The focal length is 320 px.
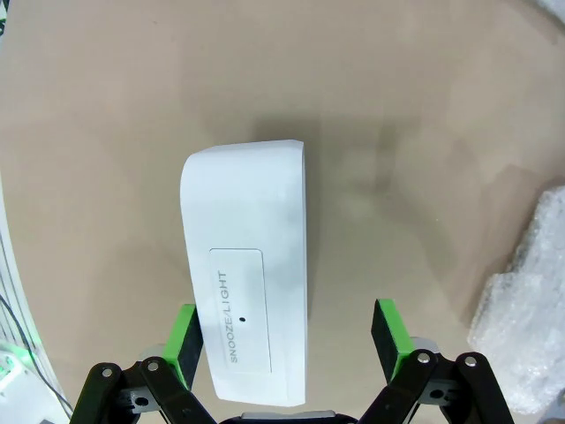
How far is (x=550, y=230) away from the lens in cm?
15.7

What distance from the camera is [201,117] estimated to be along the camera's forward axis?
0.176 meters

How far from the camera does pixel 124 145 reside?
0.182 metres

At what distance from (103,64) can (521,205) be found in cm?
29.6

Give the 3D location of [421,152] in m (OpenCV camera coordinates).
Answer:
(0.082, -0.039, 0.177)

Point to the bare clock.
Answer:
(246, 283)

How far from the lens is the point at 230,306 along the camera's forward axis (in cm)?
13.1

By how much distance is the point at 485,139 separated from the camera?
17.2cm

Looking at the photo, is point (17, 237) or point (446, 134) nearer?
point (446, 134)

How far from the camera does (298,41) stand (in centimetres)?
16.1

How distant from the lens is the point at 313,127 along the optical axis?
0.576ft

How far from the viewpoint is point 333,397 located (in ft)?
0.778

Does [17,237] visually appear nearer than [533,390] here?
No

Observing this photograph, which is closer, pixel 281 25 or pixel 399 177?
pixel 281 25

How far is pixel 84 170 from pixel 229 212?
13.6cm

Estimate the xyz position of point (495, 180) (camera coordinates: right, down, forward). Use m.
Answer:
(0.140, -0.025, 0.179)

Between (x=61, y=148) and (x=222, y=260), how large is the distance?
6.19 inches

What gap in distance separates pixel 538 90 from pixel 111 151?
29.0 cm
